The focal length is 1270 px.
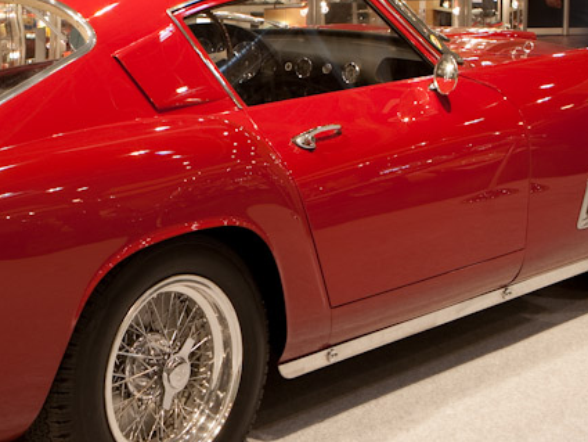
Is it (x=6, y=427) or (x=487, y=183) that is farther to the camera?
(x=487, y=183)

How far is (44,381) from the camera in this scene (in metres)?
2.80

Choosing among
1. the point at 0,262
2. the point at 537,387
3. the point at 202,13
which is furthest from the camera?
the point at 537,387

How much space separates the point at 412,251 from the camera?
3.69 m

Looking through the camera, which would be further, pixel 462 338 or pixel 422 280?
pixel 462 338

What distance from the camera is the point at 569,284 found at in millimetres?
5198

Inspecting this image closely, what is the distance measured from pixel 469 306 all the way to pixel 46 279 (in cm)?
172

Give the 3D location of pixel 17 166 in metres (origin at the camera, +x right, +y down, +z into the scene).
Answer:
(-0.61, -0.12, 2.76)

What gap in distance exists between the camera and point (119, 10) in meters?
3.17

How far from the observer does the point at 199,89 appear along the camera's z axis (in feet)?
10.7

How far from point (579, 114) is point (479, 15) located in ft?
25.1

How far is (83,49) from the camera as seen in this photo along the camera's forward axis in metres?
3.08

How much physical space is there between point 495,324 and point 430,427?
1.02 m

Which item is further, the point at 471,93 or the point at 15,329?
the point at 471,93

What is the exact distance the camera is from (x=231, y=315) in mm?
3238

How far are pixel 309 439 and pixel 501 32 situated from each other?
216 centimetres

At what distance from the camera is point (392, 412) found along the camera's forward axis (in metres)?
3.88

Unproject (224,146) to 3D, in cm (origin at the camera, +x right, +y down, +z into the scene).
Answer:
(-17, -19, 317)

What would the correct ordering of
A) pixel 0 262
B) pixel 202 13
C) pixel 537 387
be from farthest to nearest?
pixel 537 387 > pixel 202 13 > pixel 0 262

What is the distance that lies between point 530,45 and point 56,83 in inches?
89.0

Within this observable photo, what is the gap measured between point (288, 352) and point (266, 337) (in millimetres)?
141

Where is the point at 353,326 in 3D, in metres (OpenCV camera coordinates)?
(0.16, 0.29, 3.62)

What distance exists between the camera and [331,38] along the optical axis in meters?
4.18
